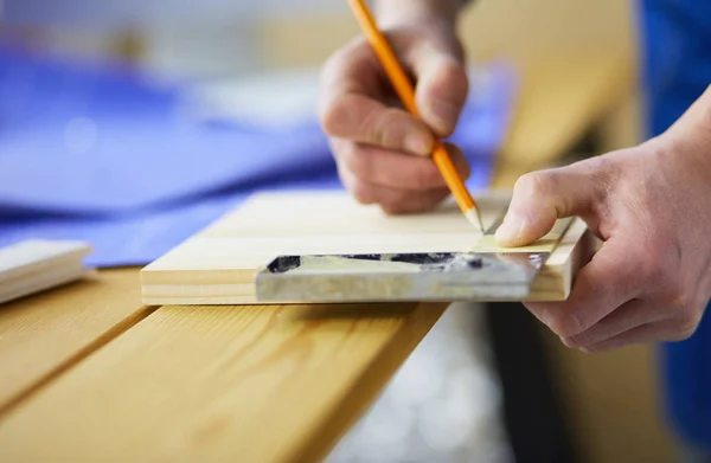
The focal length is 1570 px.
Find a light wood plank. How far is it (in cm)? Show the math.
Pixel: (326, 231)
Edges: (141, 274), (582, 231)
Apparent size = sqrt((582 - 141)**2 + (274 - 231)**2) = 443 px
True size ~ 23.0 cm
Distance from the camera = focal length * true size / apparent size = 1570 * 23.0 / 443 = 81.5 cm
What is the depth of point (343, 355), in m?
0.665
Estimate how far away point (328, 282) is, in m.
0.696
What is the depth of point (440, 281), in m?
0.681
